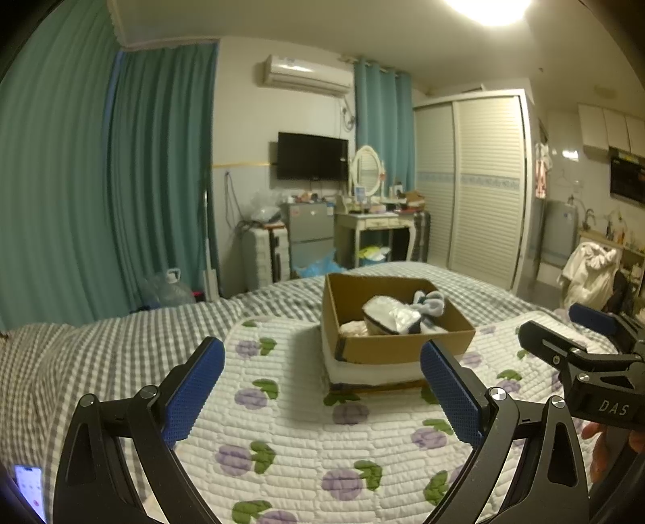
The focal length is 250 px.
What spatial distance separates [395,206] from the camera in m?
2.354

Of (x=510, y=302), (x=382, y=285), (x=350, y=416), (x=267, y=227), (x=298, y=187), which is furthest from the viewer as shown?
(x=298, y=187)

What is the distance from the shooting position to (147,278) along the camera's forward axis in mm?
1696

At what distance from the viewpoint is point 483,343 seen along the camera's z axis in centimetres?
42.7

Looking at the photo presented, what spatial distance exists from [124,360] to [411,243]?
2.500 m

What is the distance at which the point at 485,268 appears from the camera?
2085 mm

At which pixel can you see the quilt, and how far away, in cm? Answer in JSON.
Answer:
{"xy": [306, 435], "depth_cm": 26.2}

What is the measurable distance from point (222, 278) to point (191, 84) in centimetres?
175.0

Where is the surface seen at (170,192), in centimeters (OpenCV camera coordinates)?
(-118.9, -62.5, 164.1)

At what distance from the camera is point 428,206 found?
8.609ft

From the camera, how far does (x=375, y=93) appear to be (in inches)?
84.42

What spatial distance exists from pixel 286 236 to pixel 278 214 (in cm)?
18.5

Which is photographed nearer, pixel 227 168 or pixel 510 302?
pixel 510 302

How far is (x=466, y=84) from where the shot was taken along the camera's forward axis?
2028mm

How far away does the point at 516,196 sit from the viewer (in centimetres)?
163.6

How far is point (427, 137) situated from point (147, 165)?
9.371 ft

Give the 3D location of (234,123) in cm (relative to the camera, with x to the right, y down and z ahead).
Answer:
(-71.7, -123.3, 173.0)

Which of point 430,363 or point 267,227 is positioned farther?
point 267,227
